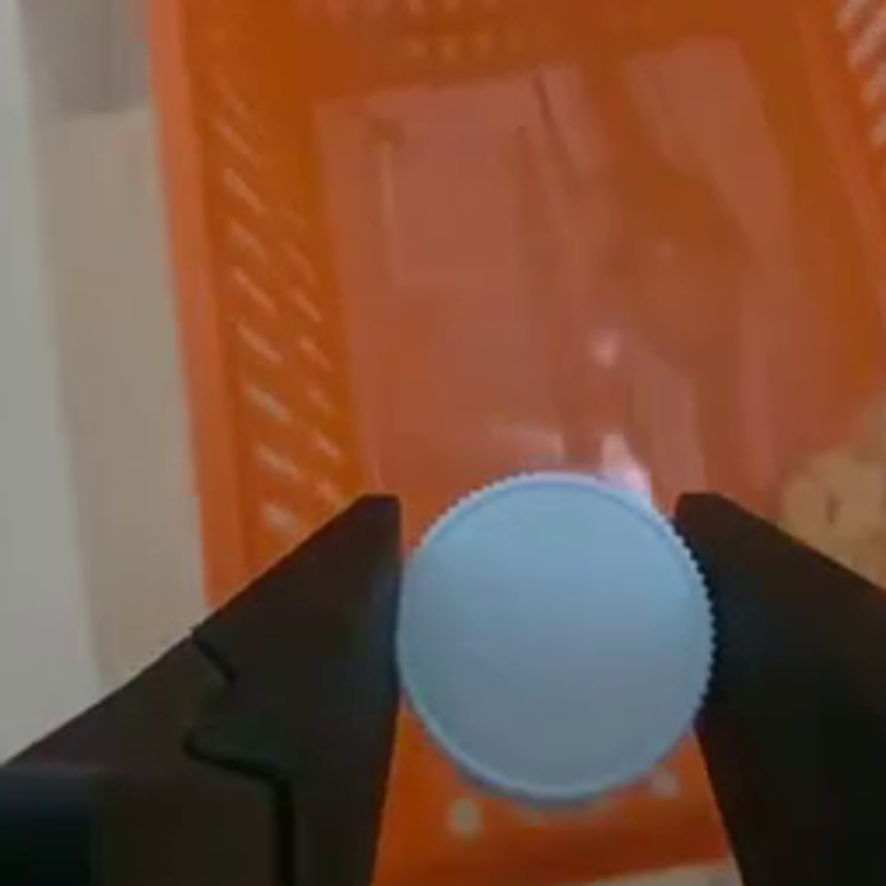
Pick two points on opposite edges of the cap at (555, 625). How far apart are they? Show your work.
True span ≈ 2.5 cm
Endpoints: (555, 474), (555, 803)
Span in pixels = 803 - 474 = 329 px
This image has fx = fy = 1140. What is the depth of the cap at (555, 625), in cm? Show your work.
Distance from the camera = focal length * true span / span in pixels = 1140 * 2.5 / 329 = 8.7 cm
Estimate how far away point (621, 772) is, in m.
0.085
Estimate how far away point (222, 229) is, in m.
0.133
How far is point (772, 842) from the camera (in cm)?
8.1
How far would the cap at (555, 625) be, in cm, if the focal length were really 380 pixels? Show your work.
Distance from the camera = focal length * true span / span in pixels = 380 * 2.5 / 329 = 2.9 cm
